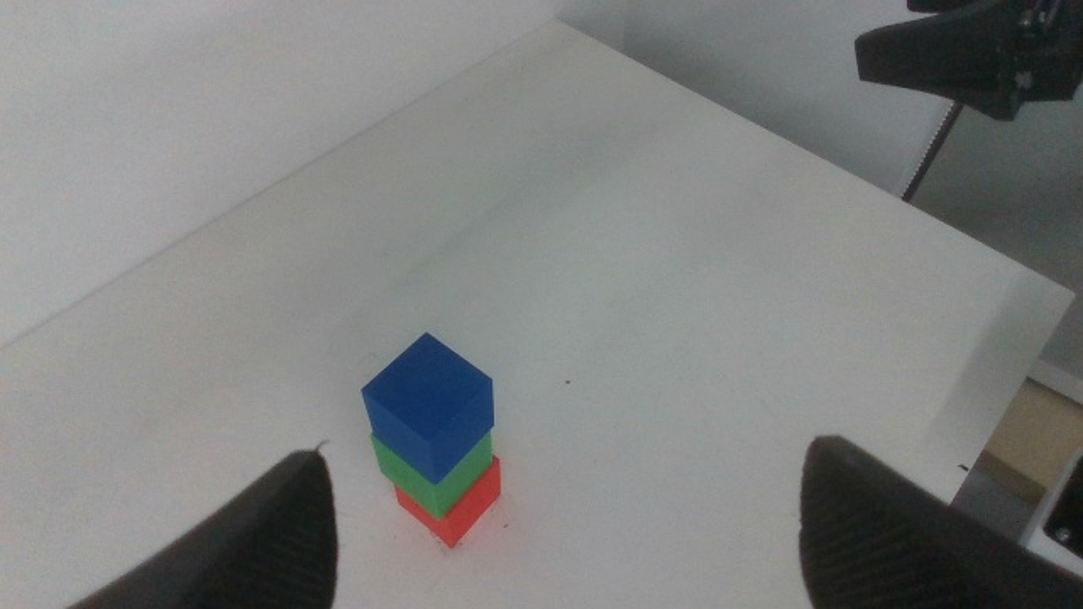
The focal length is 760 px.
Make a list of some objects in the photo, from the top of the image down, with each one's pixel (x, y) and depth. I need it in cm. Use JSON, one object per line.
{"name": "blue cube", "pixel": [430, 405], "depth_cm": 41.2}
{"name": "red cube", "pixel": [483, 494], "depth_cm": 50.1}
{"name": "green cube", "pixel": [437, 499], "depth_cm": 45.0}

